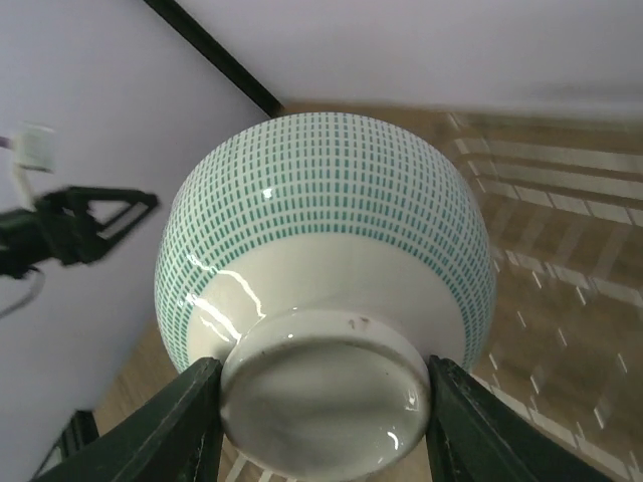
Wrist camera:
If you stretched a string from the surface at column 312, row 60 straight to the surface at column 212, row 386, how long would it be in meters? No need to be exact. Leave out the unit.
0.58

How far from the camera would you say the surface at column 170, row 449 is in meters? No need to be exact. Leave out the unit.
0.07

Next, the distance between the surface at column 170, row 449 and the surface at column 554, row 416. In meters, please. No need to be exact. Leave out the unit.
0.32

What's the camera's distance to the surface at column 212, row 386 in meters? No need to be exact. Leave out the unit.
0.09

